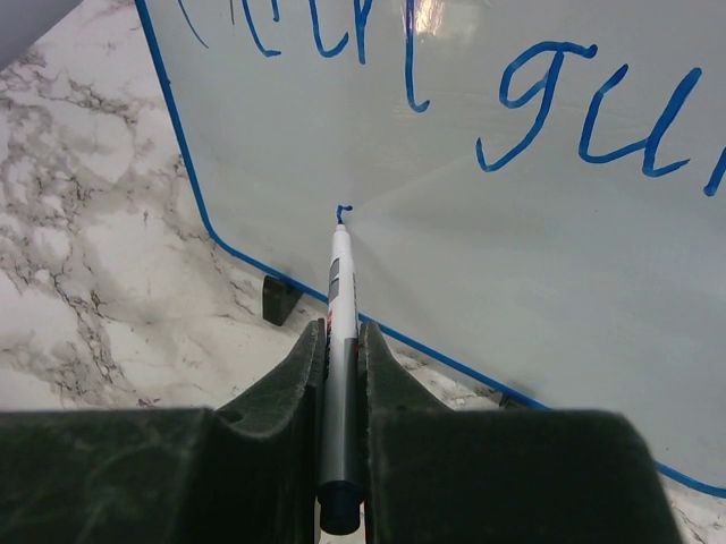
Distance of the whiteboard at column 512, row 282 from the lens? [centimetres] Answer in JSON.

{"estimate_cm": 17.0}

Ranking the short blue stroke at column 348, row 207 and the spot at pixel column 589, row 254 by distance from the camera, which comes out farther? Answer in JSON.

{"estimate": "short blue stroke at column 348, row 207"}

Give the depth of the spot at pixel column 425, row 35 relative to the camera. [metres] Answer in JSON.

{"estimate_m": 0.127}

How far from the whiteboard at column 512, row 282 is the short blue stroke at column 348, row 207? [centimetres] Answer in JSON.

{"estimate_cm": 7.5}

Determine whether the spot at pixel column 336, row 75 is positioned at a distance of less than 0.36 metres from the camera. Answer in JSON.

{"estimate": true}

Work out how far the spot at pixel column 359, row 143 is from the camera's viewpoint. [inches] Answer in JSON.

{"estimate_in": 6.6}

